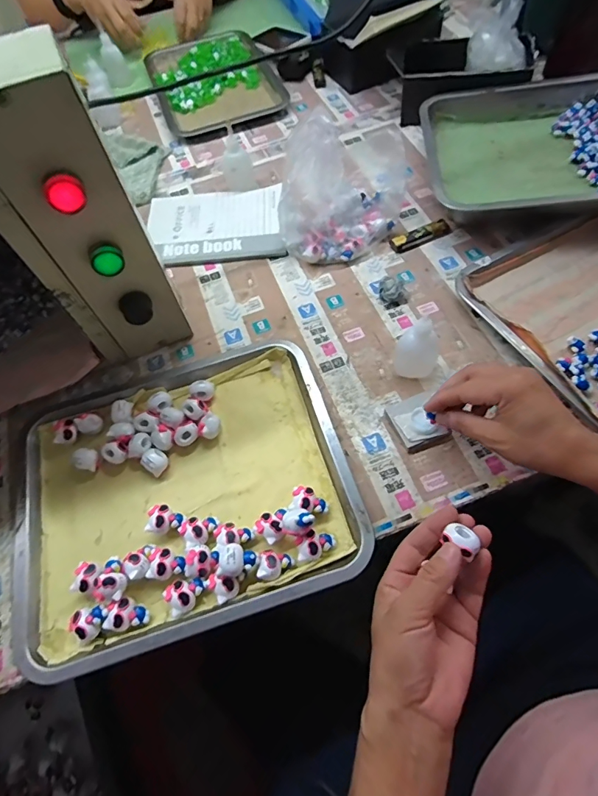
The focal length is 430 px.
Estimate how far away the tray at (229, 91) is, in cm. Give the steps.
Endpoints: (159, 104), (274, 68)
Physical size ≈ 21.9 cm
Apparent size = √((274 − 159)² + (104 − 68)²) = 121 px
Distance from the camera = focal length × physical size / apparent size = 430 × 21.9 / 121 = 77.8 cm
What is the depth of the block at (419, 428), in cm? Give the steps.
Endpoints: (410, 397), (431, 446)
Physical size ≈ 5.4 cm
Apparent size = √((431 − 410)² + (446 − 397)²) = 53 px
Distance from the camera = focal length × physical size / apparent size = 430 × 5.4 / 53 = 43.8 cm
